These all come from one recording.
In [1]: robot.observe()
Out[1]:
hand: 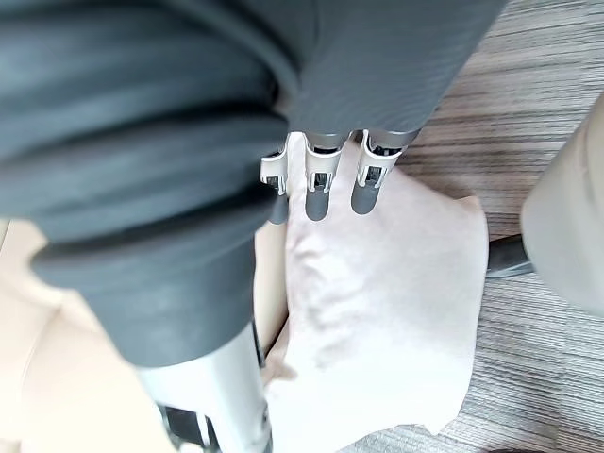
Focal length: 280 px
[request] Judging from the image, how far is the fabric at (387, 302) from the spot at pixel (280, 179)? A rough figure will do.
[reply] About 25 cm.
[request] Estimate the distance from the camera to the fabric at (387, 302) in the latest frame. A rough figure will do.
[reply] I'd estimate 34 cm.
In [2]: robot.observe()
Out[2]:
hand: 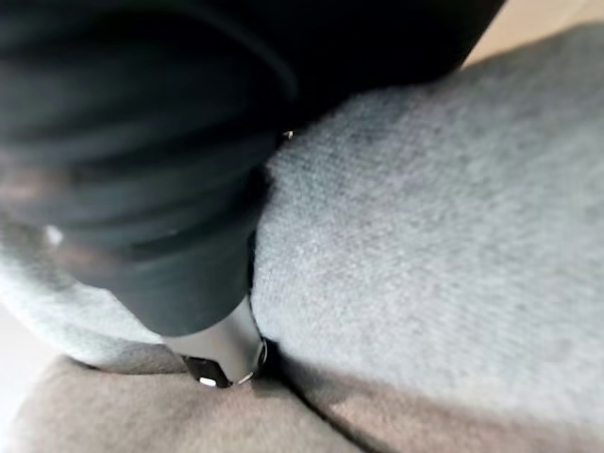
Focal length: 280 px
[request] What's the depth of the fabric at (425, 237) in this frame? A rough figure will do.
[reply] Around 6 cm.
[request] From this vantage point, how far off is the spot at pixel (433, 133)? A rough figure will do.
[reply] I'd estimate 6 cm.
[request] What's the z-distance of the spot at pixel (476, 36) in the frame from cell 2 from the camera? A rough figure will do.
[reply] 6 cm, roughly.
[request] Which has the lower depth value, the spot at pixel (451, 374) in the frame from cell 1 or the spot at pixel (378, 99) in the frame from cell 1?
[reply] The closer one is the spot at pixel (378, 99) in the frame from cell 1.
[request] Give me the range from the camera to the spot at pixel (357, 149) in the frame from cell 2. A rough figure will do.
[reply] About 7 cm from the camera.
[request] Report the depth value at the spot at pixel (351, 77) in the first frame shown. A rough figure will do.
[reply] 7 cm, roughly.
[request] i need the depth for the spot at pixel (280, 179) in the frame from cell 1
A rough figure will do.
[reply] Depth: 14 cm.
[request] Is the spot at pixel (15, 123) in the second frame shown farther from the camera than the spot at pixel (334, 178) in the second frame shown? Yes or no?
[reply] No
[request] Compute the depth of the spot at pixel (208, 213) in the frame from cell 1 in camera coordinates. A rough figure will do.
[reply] That's 6 cm.
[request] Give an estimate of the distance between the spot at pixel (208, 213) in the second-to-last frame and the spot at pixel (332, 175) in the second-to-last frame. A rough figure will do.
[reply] They're about 11 cm apart.
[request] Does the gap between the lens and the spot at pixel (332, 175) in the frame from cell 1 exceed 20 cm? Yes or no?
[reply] No
